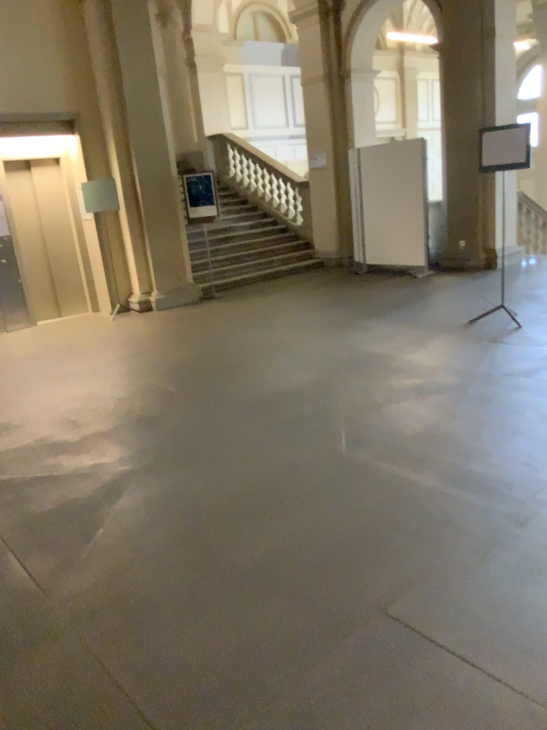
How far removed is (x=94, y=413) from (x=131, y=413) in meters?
0.31

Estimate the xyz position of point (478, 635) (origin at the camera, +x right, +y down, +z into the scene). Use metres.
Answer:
(0.69, 0.93, 2.00)

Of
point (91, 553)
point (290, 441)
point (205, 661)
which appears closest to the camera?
point (205, 661)

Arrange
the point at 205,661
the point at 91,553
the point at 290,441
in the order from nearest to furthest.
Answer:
the point at 205,661 < the point at 91,553 < the point at 290,441

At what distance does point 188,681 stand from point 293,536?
2.86 feet

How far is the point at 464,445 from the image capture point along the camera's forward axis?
133 inches

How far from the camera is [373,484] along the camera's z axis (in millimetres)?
3066

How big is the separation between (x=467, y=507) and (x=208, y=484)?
52.7 inches

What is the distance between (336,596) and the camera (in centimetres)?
228

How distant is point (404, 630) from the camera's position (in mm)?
2064

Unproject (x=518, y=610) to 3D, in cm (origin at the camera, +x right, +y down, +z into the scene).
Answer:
(87, 89, 211)

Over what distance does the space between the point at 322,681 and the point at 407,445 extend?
1.77 m

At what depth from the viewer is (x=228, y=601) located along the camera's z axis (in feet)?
7.57

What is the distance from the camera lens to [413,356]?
197 inches

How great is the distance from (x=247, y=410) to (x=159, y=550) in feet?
5.50

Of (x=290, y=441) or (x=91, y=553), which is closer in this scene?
(x=91, y=553)

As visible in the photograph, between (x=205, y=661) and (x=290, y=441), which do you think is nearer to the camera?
(x=205, y=661)

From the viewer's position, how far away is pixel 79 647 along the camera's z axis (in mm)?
2148

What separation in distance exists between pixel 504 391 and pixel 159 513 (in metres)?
2.46

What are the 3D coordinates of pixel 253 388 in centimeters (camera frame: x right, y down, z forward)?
(-15, 24, 470)

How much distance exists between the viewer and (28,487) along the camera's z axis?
345 cm

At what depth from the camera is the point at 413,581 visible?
2309 millimetres
